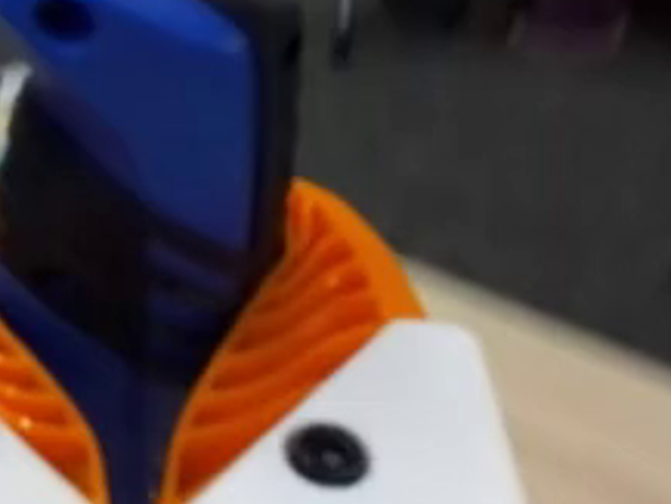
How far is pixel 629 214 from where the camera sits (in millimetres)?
2529

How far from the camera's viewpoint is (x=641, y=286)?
2.313m

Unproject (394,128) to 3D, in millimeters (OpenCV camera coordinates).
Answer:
(138, -306, 2852)

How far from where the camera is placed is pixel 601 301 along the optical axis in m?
2.265

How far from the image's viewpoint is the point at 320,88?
3.041 m

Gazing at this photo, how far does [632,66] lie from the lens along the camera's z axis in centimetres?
314.0

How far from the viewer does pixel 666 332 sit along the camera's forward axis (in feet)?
7.198

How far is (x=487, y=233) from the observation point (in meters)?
2.467

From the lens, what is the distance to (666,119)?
289.9 centimetres

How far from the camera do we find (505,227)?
2.477 m

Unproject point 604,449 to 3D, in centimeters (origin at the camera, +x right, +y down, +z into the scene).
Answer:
(14.8, 11.1, 70.4)
